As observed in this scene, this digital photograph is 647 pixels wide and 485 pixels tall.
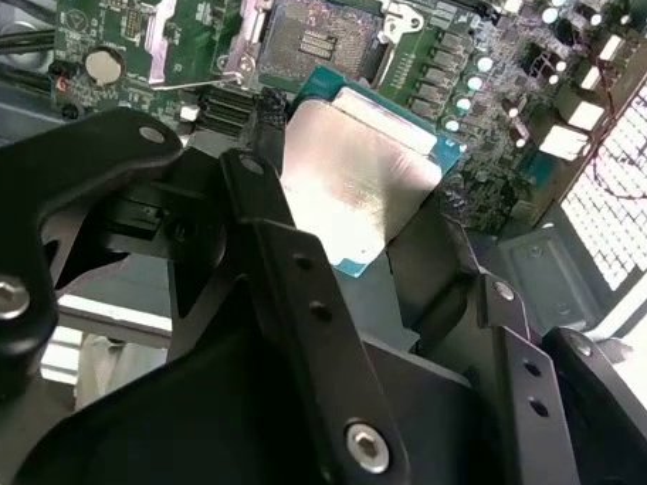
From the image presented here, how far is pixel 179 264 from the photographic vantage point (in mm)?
109

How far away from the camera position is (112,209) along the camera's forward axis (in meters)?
0.097

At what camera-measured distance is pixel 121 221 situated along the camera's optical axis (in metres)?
0.099

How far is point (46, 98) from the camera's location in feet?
1.119

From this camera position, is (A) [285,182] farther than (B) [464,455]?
Yes

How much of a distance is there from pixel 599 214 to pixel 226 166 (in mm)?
255

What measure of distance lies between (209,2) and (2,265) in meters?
0.269

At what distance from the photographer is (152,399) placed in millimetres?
64

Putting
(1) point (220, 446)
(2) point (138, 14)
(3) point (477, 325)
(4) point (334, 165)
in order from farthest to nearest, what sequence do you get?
(2) point (138, 14), (4) point (334, 165), (3) point (477, 325), (1) point (220, 446)

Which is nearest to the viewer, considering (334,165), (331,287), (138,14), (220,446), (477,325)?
(220,446)

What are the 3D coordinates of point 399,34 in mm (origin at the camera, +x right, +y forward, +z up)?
(42, 304, 114)

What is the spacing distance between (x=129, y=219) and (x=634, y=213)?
0.256 metres

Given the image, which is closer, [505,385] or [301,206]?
[505,385]

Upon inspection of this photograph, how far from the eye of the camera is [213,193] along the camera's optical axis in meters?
0.104

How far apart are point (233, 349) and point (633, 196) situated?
0.867 feet

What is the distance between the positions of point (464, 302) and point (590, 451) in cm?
3.6

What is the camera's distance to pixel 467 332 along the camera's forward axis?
11.2cm

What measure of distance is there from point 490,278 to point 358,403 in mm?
66

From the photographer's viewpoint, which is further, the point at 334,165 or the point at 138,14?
the point at 138,14

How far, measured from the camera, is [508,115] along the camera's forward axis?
1.101 feet

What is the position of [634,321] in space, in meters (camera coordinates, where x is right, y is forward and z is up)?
(0.141, 0.260, -0.035)

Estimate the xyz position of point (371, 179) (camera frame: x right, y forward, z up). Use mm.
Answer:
(12, 146, 16)

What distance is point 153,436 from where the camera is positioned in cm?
6.0
